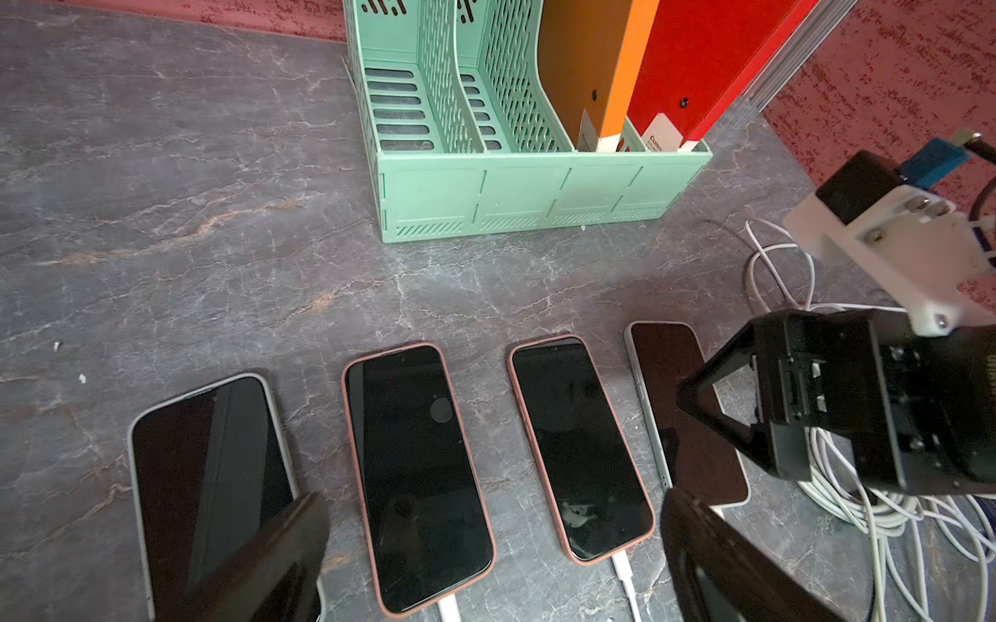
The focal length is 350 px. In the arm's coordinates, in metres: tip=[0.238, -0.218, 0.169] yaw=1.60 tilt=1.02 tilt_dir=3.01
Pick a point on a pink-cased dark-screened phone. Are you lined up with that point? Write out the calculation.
Pink-cased dark-screened phone: pixel (402, 508)
Spot straight below the gripper: (435, 517)
Error right in the image ~ -0.021 m
Error up in the image ~ 0.005 m
Image right, in the arm's axes = (cos(yaw), sin(yaw)) = (cos(1.60), sin(1.60)) = (-0.029, 1.000)
Image up, in the arm's axes = (-sin(yaw), cos(yaw)) = (-1.000, -0.029)
Move = error right * image right + error up * image up = -0.021 * (-0.029, 1.000) + 0.005 * (-1.000, -0.029) = (-0.004, -0.021) m
New position = tip + move = (0.238, -0.218) + (-0.004, -0.021) = (0.234, -0.239) m
Distance to move = sqrt((-0.004)**2 + (-0.021)**2) = 0.021 m
Lined up (within 0.02 m)? 0.021 >= 0.02, so no
